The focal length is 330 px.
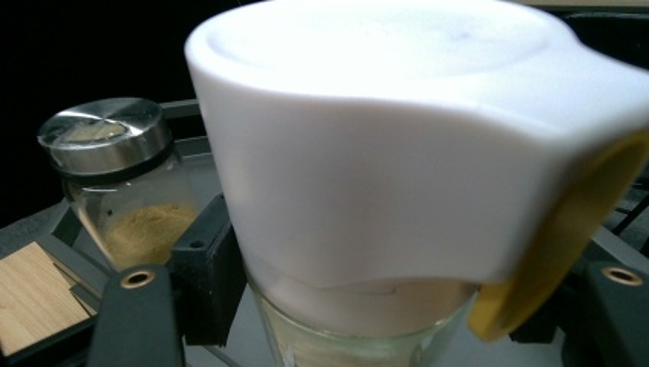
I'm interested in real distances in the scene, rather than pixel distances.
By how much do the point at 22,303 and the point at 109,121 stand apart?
29.4cm

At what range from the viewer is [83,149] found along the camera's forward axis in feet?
0.375

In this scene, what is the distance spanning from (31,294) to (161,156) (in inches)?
11.86

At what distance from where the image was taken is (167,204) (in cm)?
14.2

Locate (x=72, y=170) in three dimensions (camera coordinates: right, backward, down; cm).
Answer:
(-9.1, -11.9, -0.5)

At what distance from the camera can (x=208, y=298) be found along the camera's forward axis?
7.0cm

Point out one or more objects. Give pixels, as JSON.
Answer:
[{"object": "small glass spice jar", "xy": [126, 190]}]

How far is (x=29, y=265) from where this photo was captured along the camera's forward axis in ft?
1.121

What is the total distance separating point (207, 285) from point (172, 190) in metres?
0.085

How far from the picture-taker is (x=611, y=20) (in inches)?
29.52

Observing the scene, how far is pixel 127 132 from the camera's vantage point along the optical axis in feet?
0.399

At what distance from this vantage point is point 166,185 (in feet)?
0.453

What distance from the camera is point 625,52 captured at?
0.748 meters

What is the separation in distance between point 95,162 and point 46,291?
291 mm

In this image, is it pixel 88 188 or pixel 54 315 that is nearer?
pixel 88 188

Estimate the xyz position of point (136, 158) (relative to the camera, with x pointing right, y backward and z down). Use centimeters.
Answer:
(-6.9, -12.2, -0.9)
